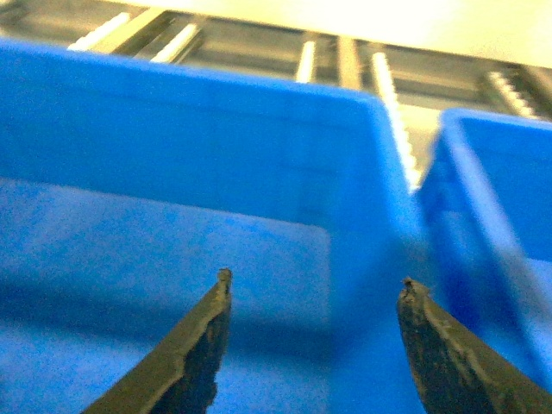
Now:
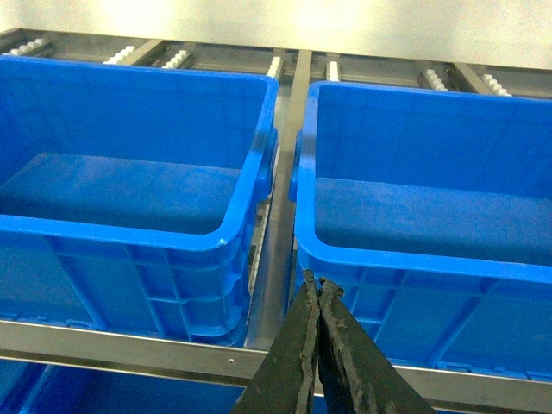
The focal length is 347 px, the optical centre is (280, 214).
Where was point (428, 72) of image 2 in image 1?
[492, 75]
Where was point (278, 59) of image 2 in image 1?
[311, 45]
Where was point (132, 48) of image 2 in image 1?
[126, 17]
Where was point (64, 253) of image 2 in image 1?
out of view
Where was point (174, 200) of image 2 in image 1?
[194, 277]
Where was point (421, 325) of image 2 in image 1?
out of view
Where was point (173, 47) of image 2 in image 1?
[179, 20]
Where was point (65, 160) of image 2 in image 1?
[22, 194]
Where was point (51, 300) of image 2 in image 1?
out of view
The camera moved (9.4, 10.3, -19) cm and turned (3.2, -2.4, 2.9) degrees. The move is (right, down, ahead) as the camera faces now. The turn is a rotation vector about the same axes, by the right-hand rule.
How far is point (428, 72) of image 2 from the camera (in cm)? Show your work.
In image 1: (492, 75)
Lens distortion: small
Corrected for the turn = (492, 75) rotated by (-3.2, 2.4, -2.9) degrees = (501, 83)
Parallax in x = 501 - 428 = 73 px
Pixels from centre = 501 - 280 = 221 px
Depth = (focal length * move right - pixels from centre * move ahead) / parallax = (347 * 9.4 - 221 * (-19)) / 73 = (3261.8 - (-4199)) / 73 = 7460.8 / 73 = 102.2 cm
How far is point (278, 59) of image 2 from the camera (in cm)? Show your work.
In image 1: (311, 45)
Lens distortion: small
Corrected for the turn = (311, 45) rotated by (-3.2, 2.4, -2.9) degrees = (317, 66)
Parallax in x = 317 - 278 = 39 px
Pixels from centre = 317 - 280 = 37 px
Depth = (focal length * move right - pixels from centre * move ahead) / parallax = (347 * 9.4 - 37 * (-19)) / 39 = (3261.8 - (-703)) / 39 = 3964.8 / 39 = 101.7 cm
